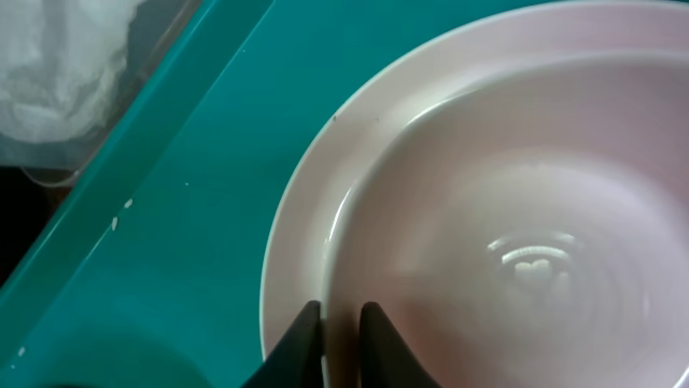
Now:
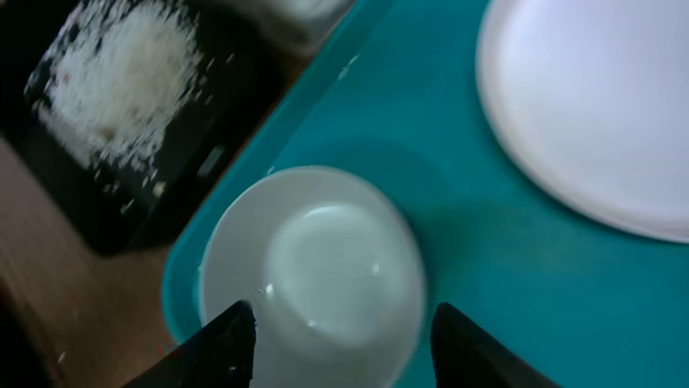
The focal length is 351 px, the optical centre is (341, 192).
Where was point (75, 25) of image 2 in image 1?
out of view
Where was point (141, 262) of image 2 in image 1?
out of view
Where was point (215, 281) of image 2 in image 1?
out of view
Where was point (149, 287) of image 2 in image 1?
out of view
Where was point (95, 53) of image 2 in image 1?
out of view
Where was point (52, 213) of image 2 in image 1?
out of view
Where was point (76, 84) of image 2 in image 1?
out of view
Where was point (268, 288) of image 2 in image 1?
out of view
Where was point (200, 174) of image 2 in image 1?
out of view
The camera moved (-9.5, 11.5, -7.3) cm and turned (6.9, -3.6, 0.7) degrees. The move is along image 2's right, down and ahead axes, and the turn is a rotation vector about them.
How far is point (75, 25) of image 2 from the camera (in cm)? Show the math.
Same point in image 1: out of view, so can't triangulate
Depth by eye ≈ 34.3 cm
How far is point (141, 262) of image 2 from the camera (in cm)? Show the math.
Same point in image 1: out of view, so can't triangulate
Depth by eye ≈ 27.1 cm
